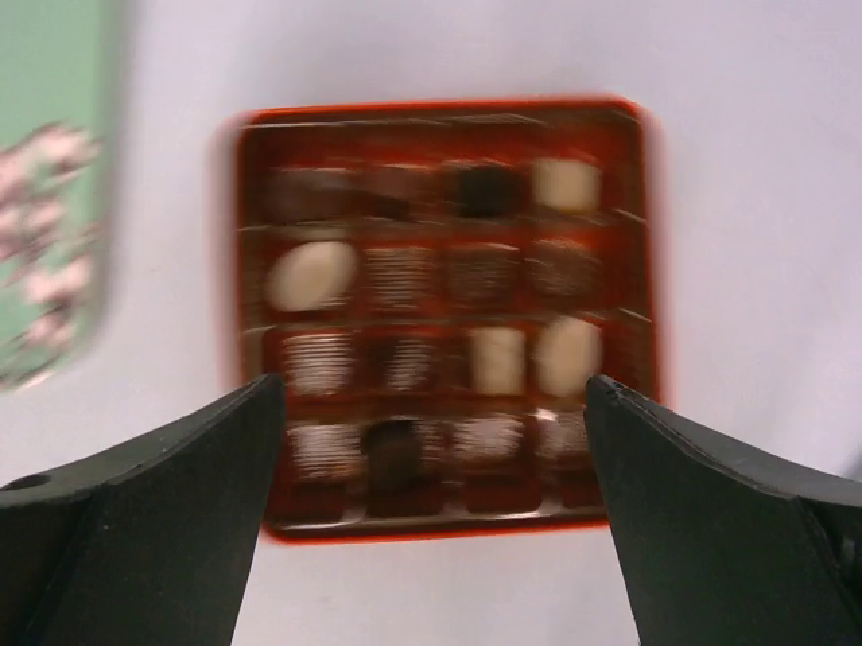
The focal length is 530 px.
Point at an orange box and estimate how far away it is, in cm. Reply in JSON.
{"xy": [446, 109], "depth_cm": 22.1}
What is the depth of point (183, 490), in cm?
9.1
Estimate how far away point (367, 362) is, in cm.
23.5
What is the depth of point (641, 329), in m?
0.23
